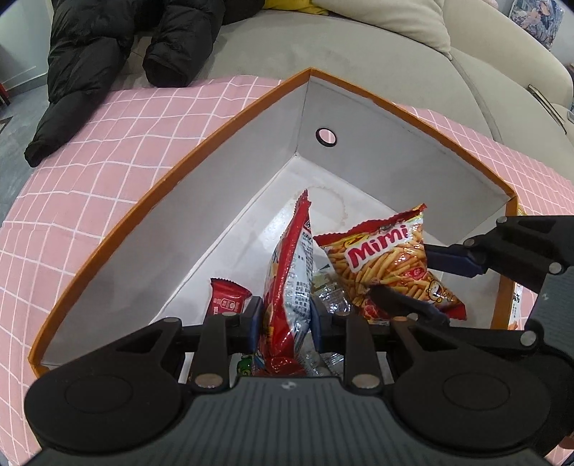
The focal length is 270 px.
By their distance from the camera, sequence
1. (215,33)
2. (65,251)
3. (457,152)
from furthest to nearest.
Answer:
1. (215,33)
2. (65,251)
3. (457,152)

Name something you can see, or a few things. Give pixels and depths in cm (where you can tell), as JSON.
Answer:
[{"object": "pink checked cloth", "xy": [107, 143], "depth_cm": 28.4}, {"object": "small red packet", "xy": [225, 299], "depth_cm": 20.6}, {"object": "orange-rimmed white box", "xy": [229, 186], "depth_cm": 20.6}, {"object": "snack carton", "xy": [517, 304]}, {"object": "beige sofa", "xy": [359, 53], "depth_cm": 44.4}, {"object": "Mimi bag", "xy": [387, 261], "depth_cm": 16.1}]

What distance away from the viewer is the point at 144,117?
1.022 feet

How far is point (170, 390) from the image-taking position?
5.2 centimetres

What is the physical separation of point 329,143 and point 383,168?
61 millimetres

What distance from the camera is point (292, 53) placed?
41.9 centimetres

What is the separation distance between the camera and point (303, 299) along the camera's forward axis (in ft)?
0.435

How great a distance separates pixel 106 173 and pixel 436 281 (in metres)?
0.348

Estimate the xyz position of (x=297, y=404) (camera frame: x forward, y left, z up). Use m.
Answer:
(0.052, -0.002, -0.038)

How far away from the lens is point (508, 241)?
0.373 ft

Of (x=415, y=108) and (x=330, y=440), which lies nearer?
(x=330, y=440)

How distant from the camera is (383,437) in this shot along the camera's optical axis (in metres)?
0.040

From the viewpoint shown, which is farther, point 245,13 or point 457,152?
point 245,13

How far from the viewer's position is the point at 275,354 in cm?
11.4

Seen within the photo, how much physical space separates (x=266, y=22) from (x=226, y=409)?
0.708 metres

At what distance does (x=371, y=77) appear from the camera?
1.353 ft

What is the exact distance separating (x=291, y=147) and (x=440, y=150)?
0.498 ft

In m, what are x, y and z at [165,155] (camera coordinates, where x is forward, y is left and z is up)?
(0.279, 0.143, 0.098)
